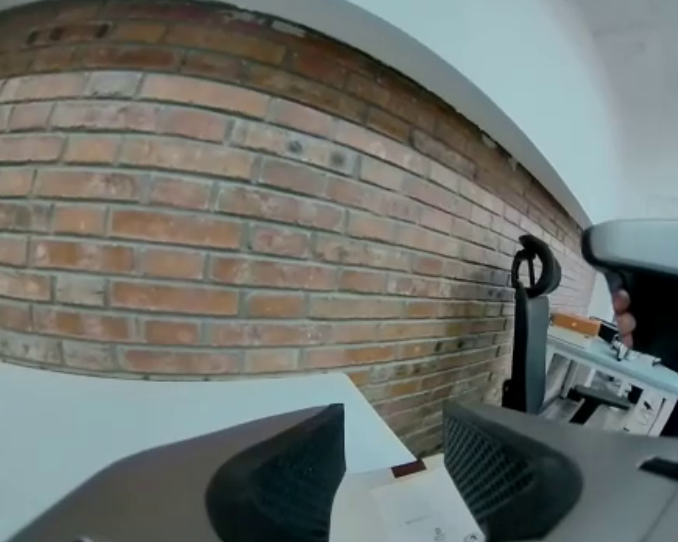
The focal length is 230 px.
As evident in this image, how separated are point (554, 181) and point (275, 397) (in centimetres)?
107.2

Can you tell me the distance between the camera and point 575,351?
76.3cm

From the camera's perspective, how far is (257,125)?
38.6cm

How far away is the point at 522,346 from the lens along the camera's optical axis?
378 millimetres

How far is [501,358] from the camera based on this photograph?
31.46 inches

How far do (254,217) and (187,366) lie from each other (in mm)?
299

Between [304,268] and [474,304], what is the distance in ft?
1.810

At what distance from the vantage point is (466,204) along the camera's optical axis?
1.937 feet

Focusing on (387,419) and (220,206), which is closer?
(220,206)

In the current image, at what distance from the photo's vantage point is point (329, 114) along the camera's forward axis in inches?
16.71

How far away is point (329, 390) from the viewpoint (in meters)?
0.453

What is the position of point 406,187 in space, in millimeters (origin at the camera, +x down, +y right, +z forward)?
(-194, 148, 511)

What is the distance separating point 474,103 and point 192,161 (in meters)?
0.585

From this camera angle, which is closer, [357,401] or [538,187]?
[357,401]

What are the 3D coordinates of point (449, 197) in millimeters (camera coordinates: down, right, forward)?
(-201, 284, 562)

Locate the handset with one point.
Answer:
(368, 541)

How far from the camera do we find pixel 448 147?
53.5cm

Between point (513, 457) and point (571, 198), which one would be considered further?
point (571, 198)
